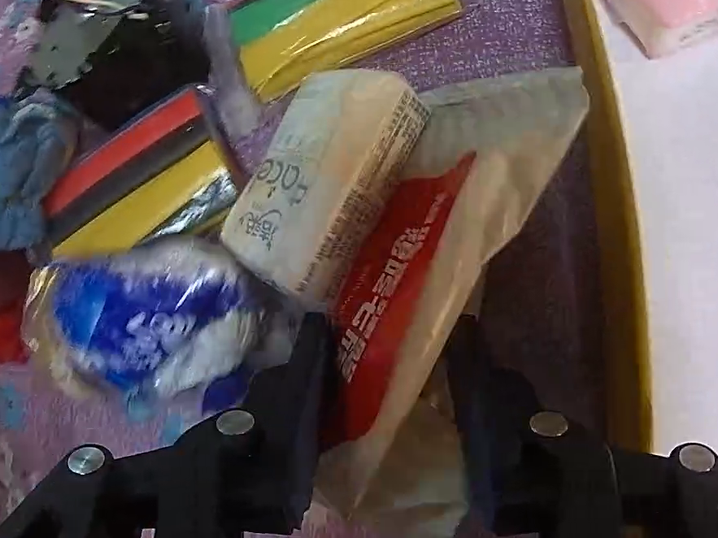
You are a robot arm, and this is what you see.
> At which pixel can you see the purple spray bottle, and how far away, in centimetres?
Not in this picture
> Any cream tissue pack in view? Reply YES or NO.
YES
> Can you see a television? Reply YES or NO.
NO
